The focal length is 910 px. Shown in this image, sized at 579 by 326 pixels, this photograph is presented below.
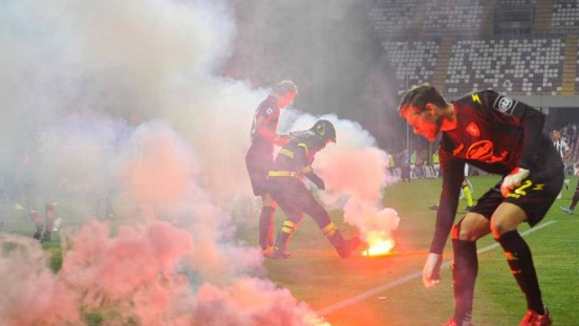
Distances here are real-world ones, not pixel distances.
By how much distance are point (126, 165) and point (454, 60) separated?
113 feet

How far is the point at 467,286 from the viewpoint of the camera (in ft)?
21.5

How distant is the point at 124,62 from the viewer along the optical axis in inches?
481

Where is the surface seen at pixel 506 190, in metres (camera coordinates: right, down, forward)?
(1.48, 0.19, 6.24)

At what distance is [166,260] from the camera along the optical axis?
264 inches

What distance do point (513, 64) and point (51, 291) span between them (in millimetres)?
43219

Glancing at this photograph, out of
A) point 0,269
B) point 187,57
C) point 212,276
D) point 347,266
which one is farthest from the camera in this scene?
point 187,57

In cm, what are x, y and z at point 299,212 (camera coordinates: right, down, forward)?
(12, 60, 1101)

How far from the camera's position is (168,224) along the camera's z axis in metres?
7.04

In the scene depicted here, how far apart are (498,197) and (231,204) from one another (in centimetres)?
1169

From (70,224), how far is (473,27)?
3430cm

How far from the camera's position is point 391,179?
37994 mm

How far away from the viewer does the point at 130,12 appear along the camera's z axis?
38.0 ft

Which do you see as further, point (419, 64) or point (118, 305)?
point (419, 64)

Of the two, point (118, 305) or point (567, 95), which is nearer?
point (118, 305)

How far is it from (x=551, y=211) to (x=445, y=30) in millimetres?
27958

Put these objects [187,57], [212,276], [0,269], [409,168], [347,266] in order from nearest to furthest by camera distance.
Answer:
[0,269] < [212,276] < [347,266] < [187,57] < [409,168]

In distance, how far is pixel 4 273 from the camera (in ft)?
20.7

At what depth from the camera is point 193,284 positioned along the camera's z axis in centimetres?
858

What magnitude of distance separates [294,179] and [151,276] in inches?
171

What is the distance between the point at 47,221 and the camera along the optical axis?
14325mm

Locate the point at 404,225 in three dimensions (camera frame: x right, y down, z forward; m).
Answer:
(2.16, 1.18, 17.13)

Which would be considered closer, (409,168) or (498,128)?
(498,128)
